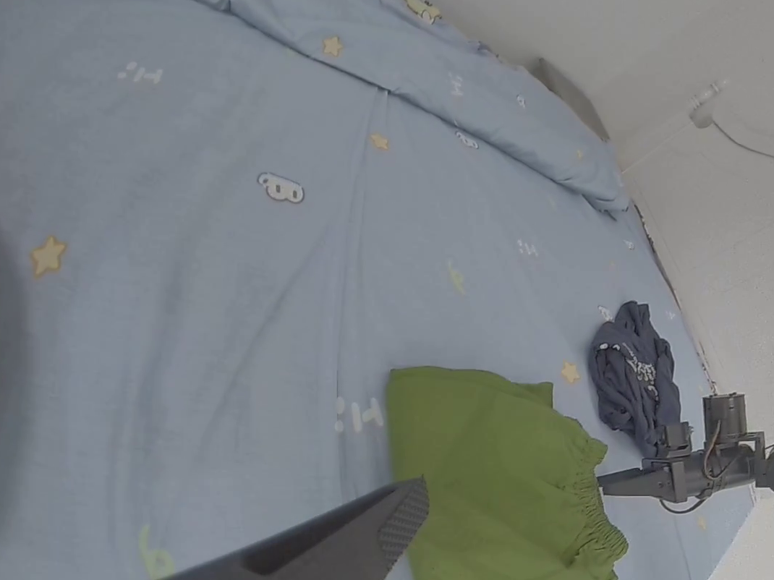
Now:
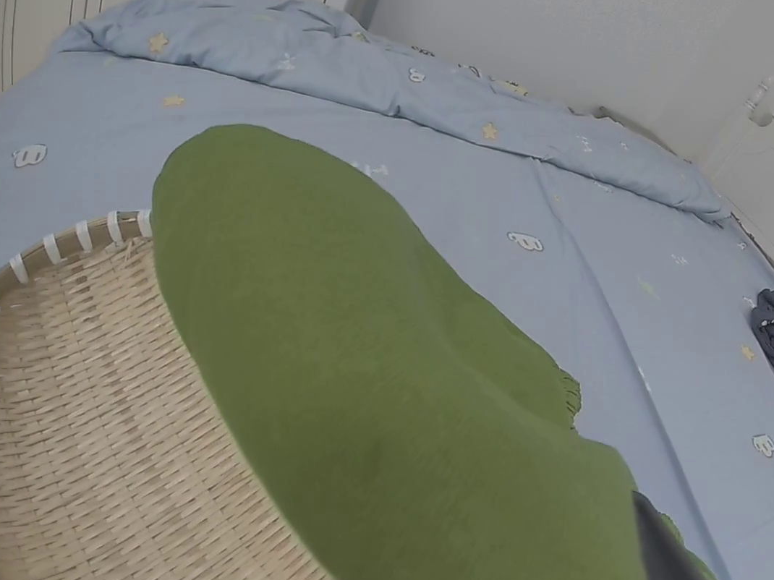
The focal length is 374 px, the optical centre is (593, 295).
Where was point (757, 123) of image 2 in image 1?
[695, 123]
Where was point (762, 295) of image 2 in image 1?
[625, 307]
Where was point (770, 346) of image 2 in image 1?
[601, 373]
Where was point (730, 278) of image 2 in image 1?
[594, 281]
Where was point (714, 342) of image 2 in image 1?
[513, 360]
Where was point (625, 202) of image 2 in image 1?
[489, 164]
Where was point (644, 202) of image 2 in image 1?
[518, 171]
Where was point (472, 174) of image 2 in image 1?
[274, 94]
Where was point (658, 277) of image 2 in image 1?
[474, 264]
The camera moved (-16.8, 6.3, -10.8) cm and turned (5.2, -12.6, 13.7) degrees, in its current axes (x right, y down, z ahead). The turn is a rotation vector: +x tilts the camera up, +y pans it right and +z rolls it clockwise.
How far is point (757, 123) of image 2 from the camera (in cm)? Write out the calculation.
Same point in image 1: (695, 123)
Lens distortion: too large to triangulate
Depth by eye ≈ 146.3 cm
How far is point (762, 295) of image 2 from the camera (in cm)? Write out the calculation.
Same point in image 1: (625, 307)
Lens distortion: too large to triangulate
Depth by eye ≈ 91.8 cm
